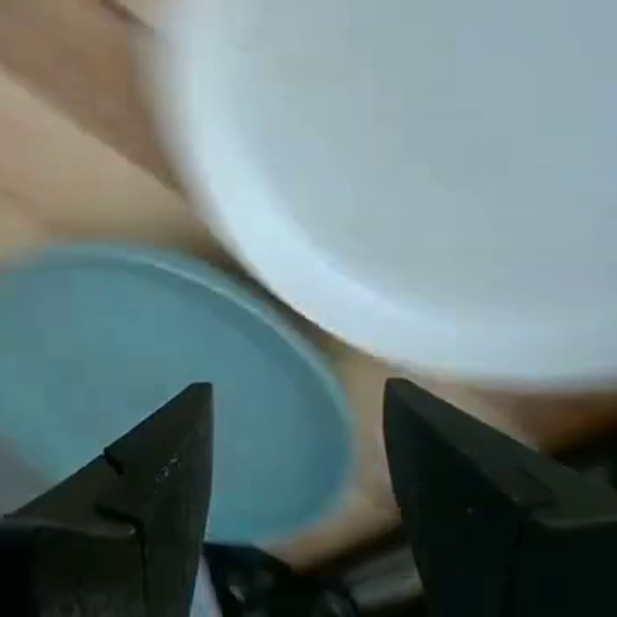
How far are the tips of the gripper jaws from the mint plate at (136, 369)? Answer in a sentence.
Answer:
Measured at the fingertips, my distance to the mint plate at (136, 369) is 5.8 inches.
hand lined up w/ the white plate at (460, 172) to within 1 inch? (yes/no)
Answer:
no
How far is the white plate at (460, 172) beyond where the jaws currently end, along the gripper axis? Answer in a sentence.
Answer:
Moving straight along its axis, the tool tip reaches the level of the white plate at (460, 172) after 2.4 inches.
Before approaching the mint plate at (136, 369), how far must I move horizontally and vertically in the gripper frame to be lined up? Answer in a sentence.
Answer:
It's 2.3 inches to the left and 2.1 inches down in the gripper's frame.
